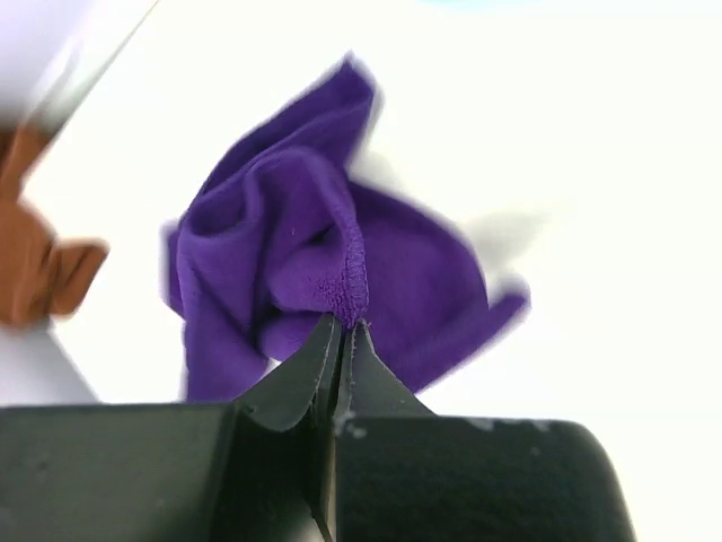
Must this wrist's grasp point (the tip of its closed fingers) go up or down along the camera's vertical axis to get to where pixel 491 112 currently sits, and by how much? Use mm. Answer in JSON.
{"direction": "up", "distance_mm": 126}

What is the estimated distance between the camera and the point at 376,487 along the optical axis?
3.0 cm

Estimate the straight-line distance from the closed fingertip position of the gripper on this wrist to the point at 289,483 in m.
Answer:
0.09

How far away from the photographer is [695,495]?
0.29 meters

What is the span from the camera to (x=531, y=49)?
0.919ft

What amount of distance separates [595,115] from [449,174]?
96 millimetres

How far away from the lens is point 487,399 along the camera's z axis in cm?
32.3

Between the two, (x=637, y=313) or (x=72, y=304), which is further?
(x=72, y=304)

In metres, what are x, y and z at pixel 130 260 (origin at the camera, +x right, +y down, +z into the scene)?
(-0.203, -0.014, 0.393)

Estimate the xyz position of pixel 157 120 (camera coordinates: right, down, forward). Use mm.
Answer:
(-166, -128, 362)

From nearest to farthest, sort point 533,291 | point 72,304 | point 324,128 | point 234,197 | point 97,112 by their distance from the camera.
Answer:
point 234,197, point 324,128, point 533,291, point 97,112, point 72,304

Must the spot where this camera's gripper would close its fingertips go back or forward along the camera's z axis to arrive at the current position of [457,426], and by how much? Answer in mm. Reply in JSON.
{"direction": "back", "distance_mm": 116}

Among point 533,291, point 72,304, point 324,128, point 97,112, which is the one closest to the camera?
point 324,128

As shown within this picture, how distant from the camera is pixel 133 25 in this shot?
1.163 ft

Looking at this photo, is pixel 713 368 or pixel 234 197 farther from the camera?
pixel 713 368

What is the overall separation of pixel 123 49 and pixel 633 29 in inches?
14.71

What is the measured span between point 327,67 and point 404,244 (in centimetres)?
14.9

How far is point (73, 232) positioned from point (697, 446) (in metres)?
0.52

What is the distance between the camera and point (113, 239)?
1.293ft

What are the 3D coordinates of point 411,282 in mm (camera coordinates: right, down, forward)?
(31, 4, 260)

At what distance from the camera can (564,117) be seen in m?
0.28

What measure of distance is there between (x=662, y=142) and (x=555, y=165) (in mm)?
62

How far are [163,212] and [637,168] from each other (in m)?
0.35

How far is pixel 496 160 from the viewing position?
29.7 cm

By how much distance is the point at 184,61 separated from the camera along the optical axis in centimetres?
34.8

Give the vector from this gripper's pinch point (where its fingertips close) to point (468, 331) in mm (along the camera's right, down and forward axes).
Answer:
(68, 14, 104)

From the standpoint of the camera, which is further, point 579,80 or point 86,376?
point 86,376
